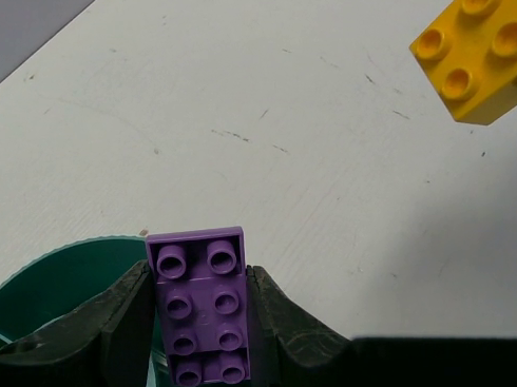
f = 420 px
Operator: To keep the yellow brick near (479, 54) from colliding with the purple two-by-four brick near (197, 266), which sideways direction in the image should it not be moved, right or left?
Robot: Left.
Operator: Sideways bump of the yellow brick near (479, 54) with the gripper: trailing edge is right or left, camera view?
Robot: Left.
